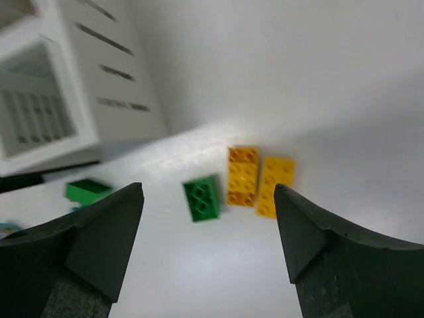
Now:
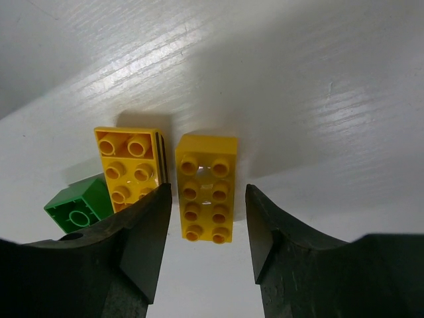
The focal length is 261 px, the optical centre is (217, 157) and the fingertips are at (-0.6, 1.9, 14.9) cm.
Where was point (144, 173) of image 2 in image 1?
[249, 171]
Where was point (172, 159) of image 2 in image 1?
[261, 167]
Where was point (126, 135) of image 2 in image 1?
[244, 150]
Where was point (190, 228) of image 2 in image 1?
[261, 208]
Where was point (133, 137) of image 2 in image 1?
[248, 152]
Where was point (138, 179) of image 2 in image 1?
[245, 175]
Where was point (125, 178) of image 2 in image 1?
[239, 174]
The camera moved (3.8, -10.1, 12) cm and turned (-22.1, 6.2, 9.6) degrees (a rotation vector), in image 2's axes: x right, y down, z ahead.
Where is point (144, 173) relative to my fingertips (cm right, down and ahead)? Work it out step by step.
Same point in image 1: (249, 171)
Lens distortion: small
Without the rotation = (249, 171) rotated by (22.1, -6.2, -9.6) degrees = (215, 64)
Disparity in y = 64 - 173 = -109 px
Pixels from centre = 64 - 157 = -93 px
Depth = (focal length × move down - pixels from centre × move ahead) / disparity = (261 × (-10.1) - (-93) × 12) / (-109) = (-2636.1 - (-1116)) / (-109) = -1520.1 / (-109) = 13.9 cm
Right of the camera = (x - centre x) × depth / focal length = (144 - 217) × 13.9 / 261 = -3.9 cm
Down from the camera = (y - centre y) × depth / focal length = (173 - 157) × 13.9 / 261 = 0.9 cm
From the fingertips = (right, down, depth) - fingertips = (-3.9, 0.9, 13.9) - (-0.6, 1.9, 14.9) = (-3.3, -1.0, -1.0) cm
Between the fingers? maybe
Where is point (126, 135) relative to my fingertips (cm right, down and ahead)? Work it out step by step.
Same point in image 1: (244, 150)
Lens distortion: small
Without the rotation = (244, 150) rotated by (22.1, -6.2, -9.6) degrees = (206, 41)
Disparity in y = 41 - 135 = -94 px
Pixels from centre = 41 - 157 = -116 px
Depth = (focal length × move down - pixels from centre × move ahead) / disparity = (261 × (-10.1) - (-116) × 12) / (-94) = (-2636.1 - (-1392)) / (-94) = -1244.1 / (-94) = 13.2 cm
Right of the camera = (x - centre x) × depth / focal length = (126 - 217) × 13.2 / 261 = -4.6 cm
Down from the camera = (y - centre y) × depth / focal length = (135 - 157) × 13.2 / 261 = -1.1 cm
From the fingertips = (right, down, depth) - fingertips = (-4.6, -1.1, 13.2) - (-0.6, 1.9, 14.9) = (-4.0, -3.0, -1.7) cm
Between the fingers? no
